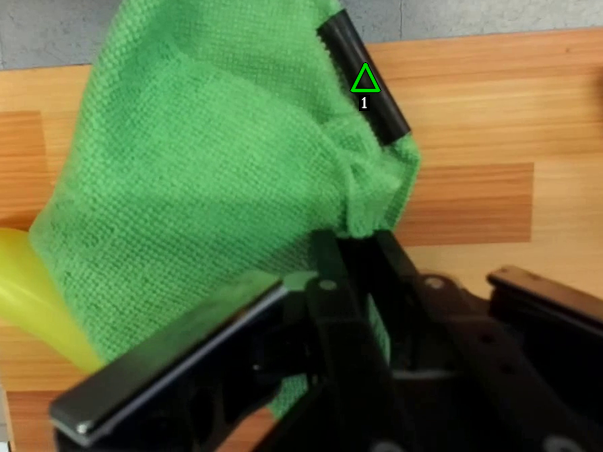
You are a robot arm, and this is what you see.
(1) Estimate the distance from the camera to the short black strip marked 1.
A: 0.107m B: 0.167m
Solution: B: 0.167m
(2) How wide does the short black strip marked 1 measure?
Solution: 0.012m
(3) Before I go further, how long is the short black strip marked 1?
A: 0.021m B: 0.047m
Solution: B: 0.047m
